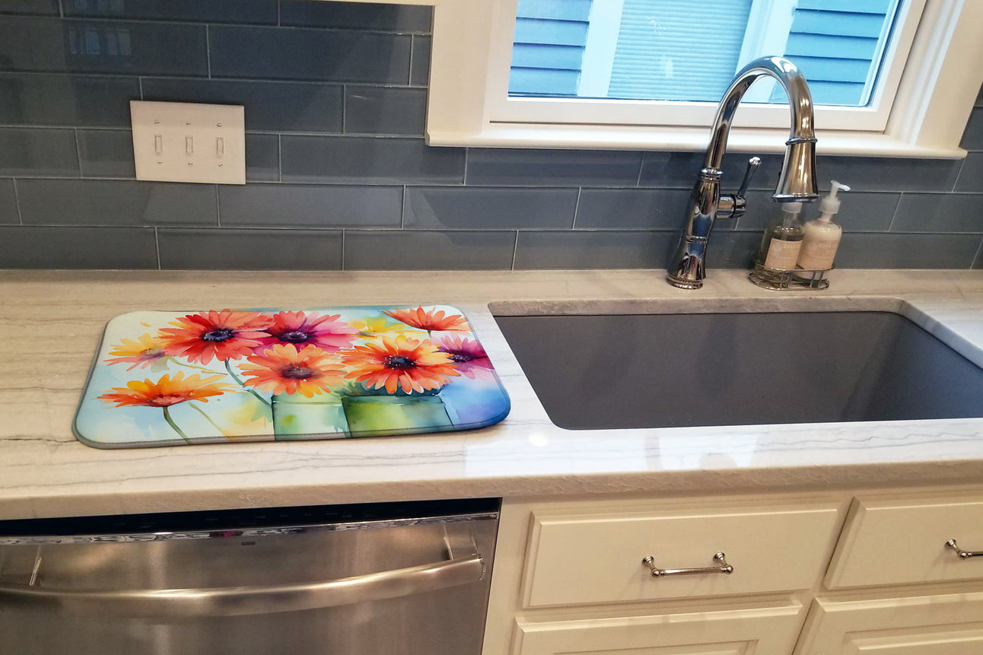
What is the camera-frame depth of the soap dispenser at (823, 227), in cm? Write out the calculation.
Edges: (832, 180), (816, 271)
Actual size across the line of sight ≈ 15.3 cm
Size in the image = sqrt((832 - 816)^2 + (271 - 180)^2) = 92 px
Focal length ≈ 880 px
Distance from the camera = focal length * actual size / size in the image = 880 * 15.3 / 92 = 146.3 cm
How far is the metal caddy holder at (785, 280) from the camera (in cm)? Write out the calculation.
Edges: (748, 276), (829, 281)
Actual size across the line of sight ≈ 13.8 cm
Size in the image = sqrt((829 - 748)^2 + (281 - 276)^2) = 81 px
Distance from the camera = focal length * actual size / size in the image = 880 * 13.8 / 81 = 149.9 cm
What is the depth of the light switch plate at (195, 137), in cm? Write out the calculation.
Edges: (132, 142), (245, 142)
Actual size across the line of sight ≈ 16.6 cm
Size in the image = 245 - 132 = 113 px
Distance from the camera = focal length * actual size / size in the image = 880 * 16.6 / 113 = 129.3 cm
